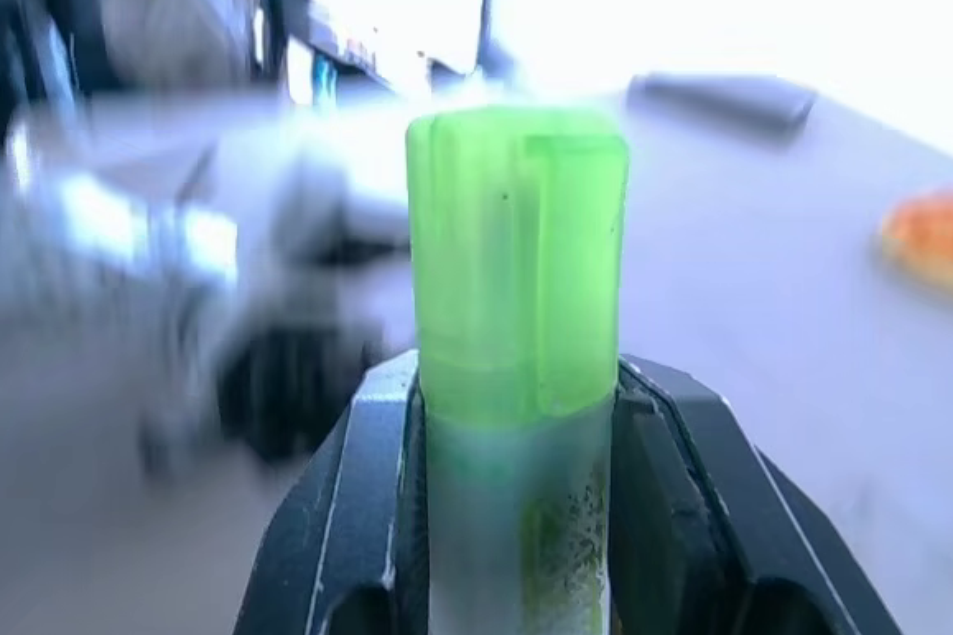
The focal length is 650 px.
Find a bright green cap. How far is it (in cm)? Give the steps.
Position in the image: (517, 186)
Endpoints: (517, 107), (517, 425)
Span in the image = 425 - 107 = 318 px
True span ~ 3.5 cm
Distance = focal length * true span / span in the image = 650 * 3.5 / 318 = 7.2 cm
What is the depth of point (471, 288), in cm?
7.2
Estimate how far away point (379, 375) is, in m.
0.090
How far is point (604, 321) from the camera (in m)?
0.076
